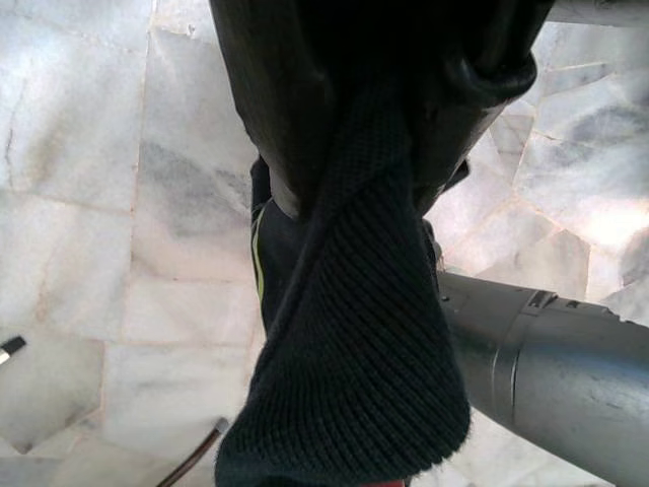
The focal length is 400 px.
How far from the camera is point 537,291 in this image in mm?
269

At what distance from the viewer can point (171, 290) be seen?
763 millimetres

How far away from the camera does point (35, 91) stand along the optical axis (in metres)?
0.618

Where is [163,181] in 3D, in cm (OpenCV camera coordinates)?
(-27.3, -12.2, 69.3)

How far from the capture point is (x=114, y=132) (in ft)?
2.145

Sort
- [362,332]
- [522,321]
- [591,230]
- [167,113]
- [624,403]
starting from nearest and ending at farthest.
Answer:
[362,332] < [624,403] < [522,321] < [167,113] < [591,230]

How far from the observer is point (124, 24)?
2.002ft

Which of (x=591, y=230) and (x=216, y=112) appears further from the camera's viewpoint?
(x=591, y=230)

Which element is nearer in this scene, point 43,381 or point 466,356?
point 466,356

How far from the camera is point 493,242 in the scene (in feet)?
2.718

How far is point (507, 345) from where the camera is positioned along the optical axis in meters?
0.239

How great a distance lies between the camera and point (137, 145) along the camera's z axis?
2.187ft

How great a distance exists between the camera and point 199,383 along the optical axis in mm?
841

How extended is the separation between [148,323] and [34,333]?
20.2 cm

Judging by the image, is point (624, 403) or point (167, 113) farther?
point (167, 113)

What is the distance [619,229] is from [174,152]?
0.930 meters

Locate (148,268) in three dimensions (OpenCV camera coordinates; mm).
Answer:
(-319, 30, 740)

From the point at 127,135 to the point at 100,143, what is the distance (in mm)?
45

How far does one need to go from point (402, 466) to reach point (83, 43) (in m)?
0.750

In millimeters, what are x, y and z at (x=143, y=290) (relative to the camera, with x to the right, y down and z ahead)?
(-333, 73, 751)

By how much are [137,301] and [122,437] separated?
1.081 ft

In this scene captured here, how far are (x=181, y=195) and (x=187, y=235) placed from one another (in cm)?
7.5

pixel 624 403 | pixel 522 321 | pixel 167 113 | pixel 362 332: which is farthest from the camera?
pixel 167 113
